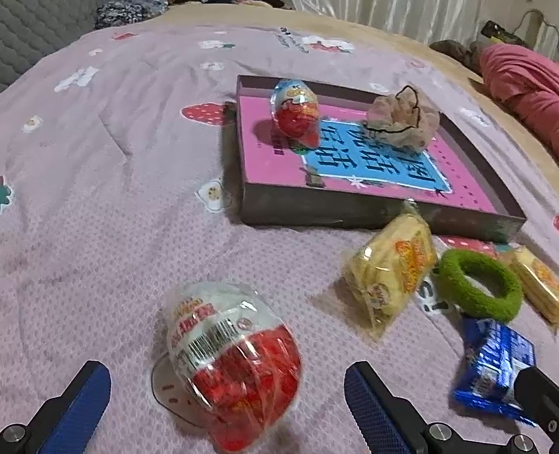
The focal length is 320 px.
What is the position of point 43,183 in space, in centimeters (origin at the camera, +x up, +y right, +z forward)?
(4.6, -19.9, 22.4)

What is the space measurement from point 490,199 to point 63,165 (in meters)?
0.458

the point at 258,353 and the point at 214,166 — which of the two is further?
the point at 214,166

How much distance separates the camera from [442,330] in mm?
195

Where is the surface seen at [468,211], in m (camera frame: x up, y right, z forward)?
(0.021, 0.172, 0.259)

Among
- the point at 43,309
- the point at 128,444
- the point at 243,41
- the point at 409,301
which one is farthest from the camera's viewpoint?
the point at 243,41

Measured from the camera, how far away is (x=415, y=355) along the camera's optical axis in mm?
177

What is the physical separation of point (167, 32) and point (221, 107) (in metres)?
0.450

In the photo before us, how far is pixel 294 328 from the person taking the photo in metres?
0.177

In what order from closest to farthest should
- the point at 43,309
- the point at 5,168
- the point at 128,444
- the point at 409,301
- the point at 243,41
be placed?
1. the point at 128,444
2. the point at 43,309
3. the point at 409,301
4. the point at 5,168
5. the point at 243,41

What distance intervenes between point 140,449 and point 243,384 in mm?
62

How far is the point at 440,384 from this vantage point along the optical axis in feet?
0.535

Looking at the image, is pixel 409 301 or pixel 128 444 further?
pixel 409 301

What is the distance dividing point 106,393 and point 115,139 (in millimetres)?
267

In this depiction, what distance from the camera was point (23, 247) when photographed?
17.5 cm

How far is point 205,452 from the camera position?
0.117 metres

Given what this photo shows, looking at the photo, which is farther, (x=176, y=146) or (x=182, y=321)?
(x=176, y=146)

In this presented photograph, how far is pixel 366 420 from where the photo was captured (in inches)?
3.59

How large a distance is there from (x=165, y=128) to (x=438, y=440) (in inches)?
13.29

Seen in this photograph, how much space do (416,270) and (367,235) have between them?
0.203 feet

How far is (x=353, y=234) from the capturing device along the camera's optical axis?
0.835ft

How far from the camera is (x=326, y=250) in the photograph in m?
0.235

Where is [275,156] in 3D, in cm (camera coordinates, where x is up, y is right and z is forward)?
(6.7, -0.3, 30.5)
